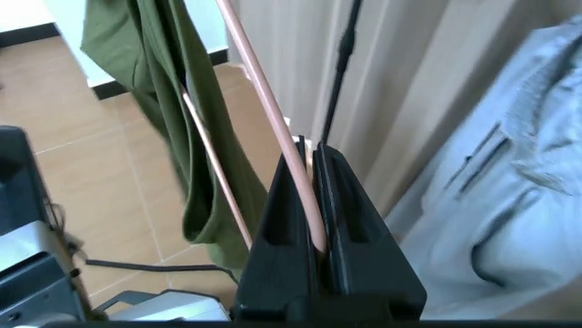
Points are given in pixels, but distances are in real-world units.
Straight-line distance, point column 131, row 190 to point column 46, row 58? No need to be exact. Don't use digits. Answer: one hundred twenty-seven centimetres
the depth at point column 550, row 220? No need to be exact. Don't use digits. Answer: twenty-seven centimetres
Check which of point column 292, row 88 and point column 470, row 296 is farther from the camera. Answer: point column 292, row 88
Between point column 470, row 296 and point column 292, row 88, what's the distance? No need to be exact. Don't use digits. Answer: ninety-five centimetres
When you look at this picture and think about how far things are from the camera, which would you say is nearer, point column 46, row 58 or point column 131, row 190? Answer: point column 131, row 190
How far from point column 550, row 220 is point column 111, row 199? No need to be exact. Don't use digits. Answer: one hundred forty-five centimetres
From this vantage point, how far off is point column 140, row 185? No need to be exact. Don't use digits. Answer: one hundred thirty-three centimetres
